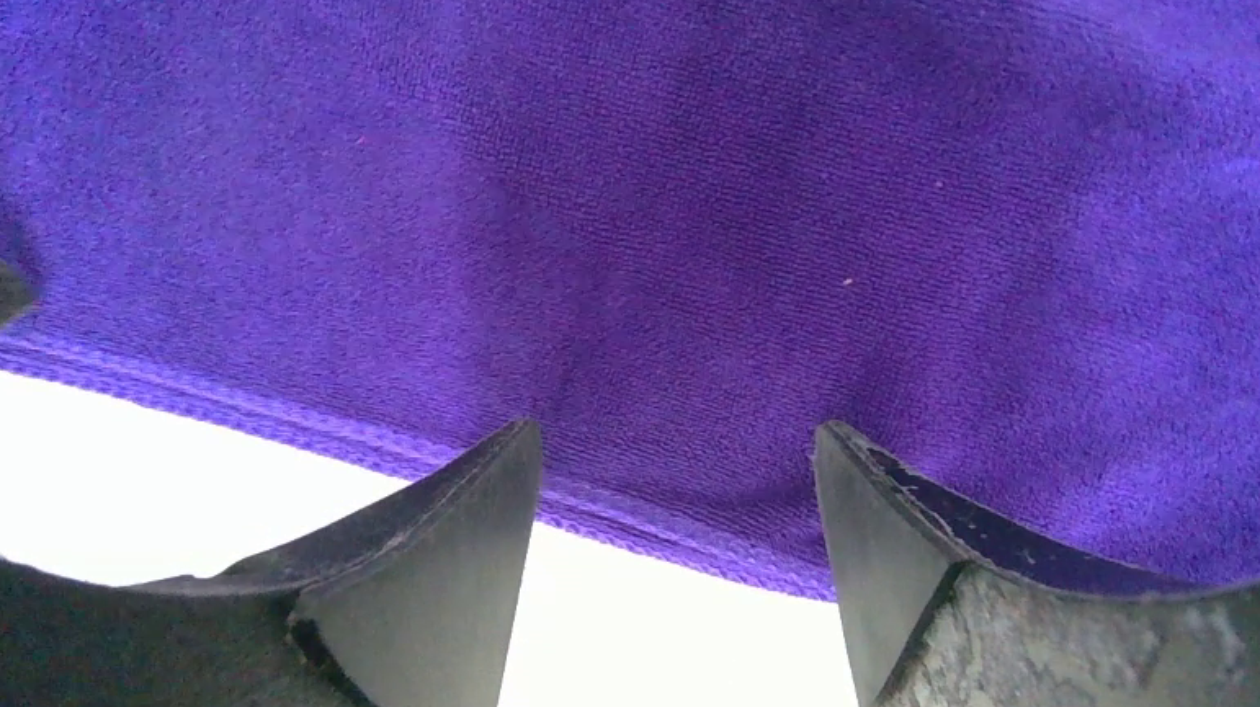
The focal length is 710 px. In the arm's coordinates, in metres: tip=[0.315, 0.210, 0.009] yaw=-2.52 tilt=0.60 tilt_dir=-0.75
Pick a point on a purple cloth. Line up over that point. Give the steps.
Purple cloth: at (685, 203)
Going straight down, the gripper lands at: (679, 422)
Error right in the image ≈ 0.002 m
Error up in the image ≈ 0.048 m
Image right, in the arm's axes = (cos(yaw), sin(yaw)) = (cos(-2.52), sin(-2.52)) = (-0.813, -0.582)
Image up, in the arm's axes = (-sin(yaw), cos(yaw)) = (0.582, -0.813)
Move = error right · image right + error up · image up = 0.002 · (-0.813, -0.582) + 0.048 · (0.582, -0.813) = (0.026, -0.040) m
Goal = tip + move = (0.315, 0.210) + (0.026, -0.040) = (0.341, 0.170) m
Length of the move = √(0.026² + (-0.040)²) = 0.048 m
Lined up before the move (within 0.02 m)? 0.048 ≥ 0.02, so no
